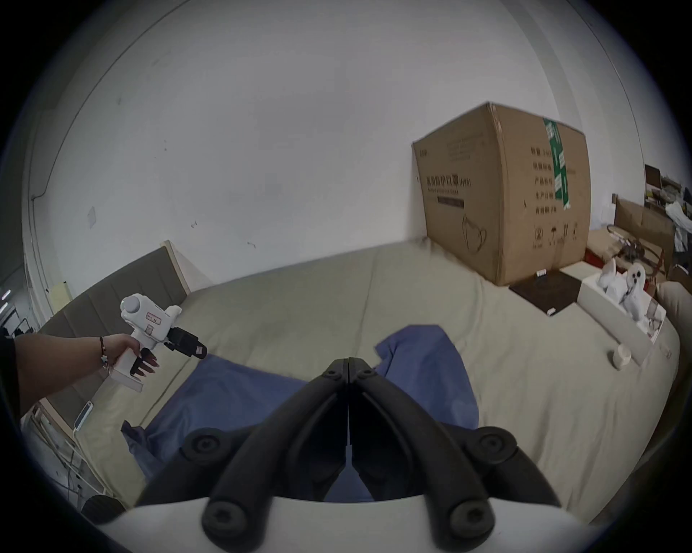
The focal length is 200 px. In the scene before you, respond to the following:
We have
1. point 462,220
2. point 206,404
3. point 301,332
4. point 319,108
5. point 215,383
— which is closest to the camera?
point 206,404

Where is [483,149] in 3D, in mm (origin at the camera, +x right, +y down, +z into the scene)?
(358, -332, 387)

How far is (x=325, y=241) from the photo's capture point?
3.382 ft

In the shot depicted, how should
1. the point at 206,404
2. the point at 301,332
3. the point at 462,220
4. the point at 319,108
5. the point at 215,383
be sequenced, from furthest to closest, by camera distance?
1. the point at 319,108
2. the point at 462,220
3. the point at 301,332
4. the point at 215,383
5. the point at 206,404

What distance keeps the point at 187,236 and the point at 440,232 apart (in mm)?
1381

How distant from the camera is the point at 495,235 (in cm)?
45.4

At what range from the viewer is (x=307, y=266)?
0.97 m

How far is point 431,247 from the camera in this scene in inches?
33.31

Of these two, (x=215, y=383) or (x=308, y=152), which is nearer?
(x=215, y=383)

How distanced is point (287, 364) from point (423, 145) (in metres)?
0.95

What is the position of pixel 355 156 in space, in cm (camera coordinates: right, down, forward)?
(4.8, -57.6, 86.9)

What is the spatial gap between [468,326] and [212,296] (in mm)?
1095

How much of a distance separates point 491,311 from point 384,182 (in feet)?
2.53

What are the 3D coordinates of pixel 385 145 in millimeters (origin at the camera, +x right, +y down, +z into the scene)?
(193, -637, 847)

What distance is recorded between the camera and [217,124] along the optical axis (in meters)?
0.74

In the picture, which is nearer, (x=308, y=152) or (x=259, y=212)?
(x=308, y=152)

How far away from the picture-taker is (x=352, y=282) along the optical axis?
2.312ft

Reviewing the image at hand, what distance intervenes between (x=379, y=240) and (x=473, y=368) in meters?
0.83

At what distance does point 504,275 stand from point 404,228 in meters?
0.62

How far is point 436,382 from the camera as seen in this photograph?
11.13 inches

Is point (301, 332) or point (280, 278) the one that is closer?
point (301, 332)

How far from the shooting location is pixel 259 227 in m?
0.99

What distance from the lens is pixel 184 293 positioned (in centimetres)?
105.1
